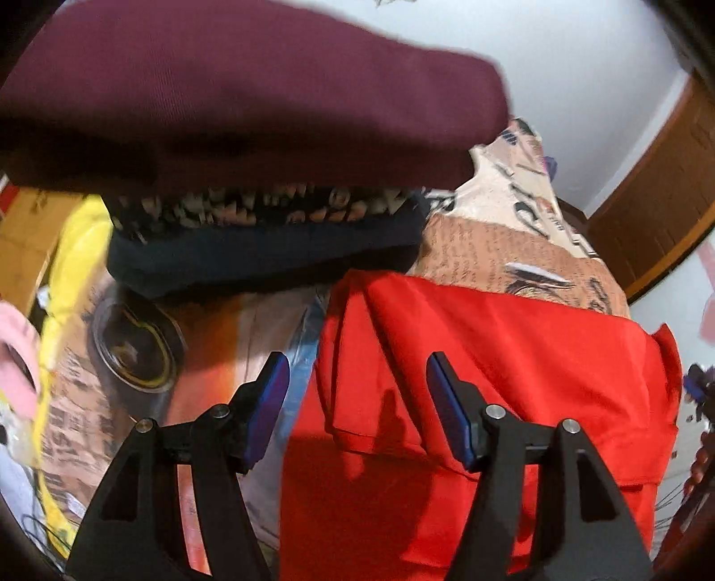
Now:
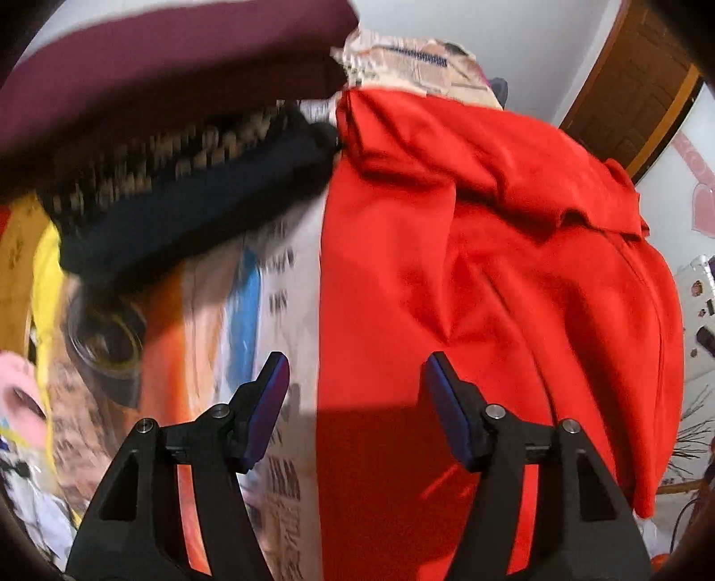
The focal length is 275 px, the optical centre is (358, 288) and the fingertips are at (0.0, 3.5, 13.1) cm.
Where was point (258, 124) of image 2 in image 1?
[390, 200]
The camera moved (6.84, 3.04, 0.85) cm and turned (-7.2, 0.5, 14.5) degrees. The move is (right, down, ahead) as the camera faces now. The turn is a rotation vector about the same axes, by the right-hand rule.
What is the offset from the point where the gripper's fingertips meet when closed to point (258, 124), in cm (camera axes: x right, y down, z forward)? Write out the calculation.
Match in image 1: (390, 200)
Lens distortion: too large to triangulate
Estimated depth ≈ 15.1 cm
Right of the camera ≈ -6.7 cm
Down from the camera ≈ -11.0 cm
Offset = (right, down, depth) - fingertips = (-6.7, -11.0, 15.1) - (0.0, 3.5, 13.1) = (-6.7, -14.5, 2.0) cm
Is that point where the fingertips would close? no
